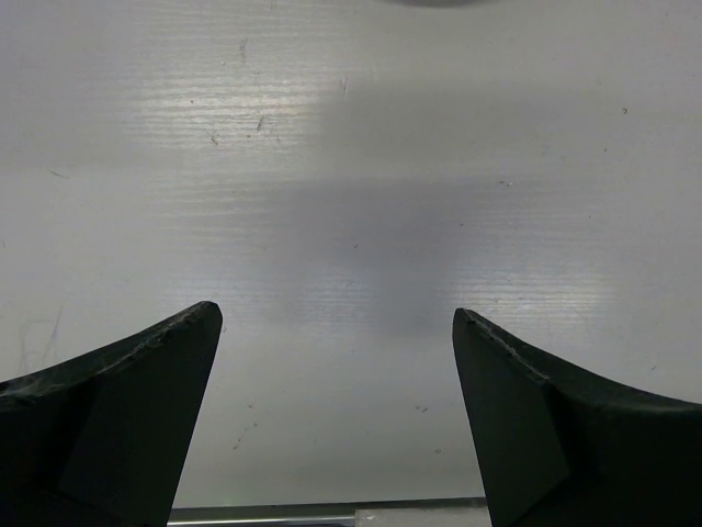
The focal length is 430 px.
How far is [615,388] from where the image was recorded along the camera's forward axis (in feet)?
0.26

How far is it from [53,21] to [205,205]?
11.5 cm

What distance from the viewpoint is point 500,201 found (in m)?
0.25

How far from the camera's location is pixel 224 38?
0.722 ft

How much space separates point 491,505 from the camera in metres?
0.11

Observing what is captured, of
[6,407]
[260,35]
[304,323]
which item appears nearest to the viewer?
[6,407]

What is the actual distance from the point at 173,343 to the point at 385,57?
0.605 feet

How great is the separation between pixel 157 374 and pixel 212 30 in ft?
0.61

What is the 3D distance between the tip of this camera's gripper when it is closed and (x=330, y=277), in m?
0.12

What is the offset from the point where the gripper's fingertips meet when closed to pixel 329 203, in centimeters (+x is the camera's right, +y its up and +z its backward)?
(-0.6, 5.4, -10.0)

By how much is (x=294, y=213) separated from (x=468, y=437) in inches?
7.91

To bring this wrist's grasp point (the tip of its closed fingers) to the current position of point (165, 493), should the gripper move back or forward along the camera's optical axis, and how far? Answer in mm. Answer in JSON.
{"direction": "back", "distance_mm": 39}

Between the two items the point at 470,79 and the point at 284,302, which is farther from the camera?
the point at 284,302

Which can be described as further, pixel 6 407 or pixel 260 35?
pixel 260 35

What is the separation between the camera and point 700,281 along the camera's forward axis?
276mm

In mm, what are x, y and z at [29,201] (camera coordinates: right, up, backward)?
(-182, 37, -241)

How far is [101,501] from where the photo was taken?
8.3 cm

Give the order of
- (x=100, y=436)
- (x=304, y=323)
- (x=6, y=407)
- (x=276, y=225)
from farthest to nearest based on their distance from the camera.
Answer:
(x=304, y=323) > (x=276, y=225) > (x=100, y=436) > (x=6, y=407)

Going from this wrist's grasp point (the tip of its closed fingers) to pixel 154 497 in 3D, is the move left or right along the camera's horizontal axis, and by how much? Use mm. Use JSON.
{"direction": "left", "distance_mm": 42}

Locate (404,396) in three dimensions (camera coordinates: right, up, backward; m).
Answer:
(0.036, -0.088, -0.294)

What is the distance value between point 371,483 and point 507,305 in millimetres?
165

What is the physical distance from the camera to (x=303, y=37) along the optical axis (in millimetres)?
222

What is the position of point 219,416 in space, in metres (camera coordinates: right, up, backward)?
(-0.089, -0.101, -0.292)

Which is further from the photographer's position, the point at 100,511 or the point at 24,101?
the point at 24,101

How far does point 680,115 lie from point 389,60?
17.0 cm

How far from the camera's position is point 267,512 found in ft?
1.05

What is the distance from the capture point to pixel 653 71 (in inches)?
9.24
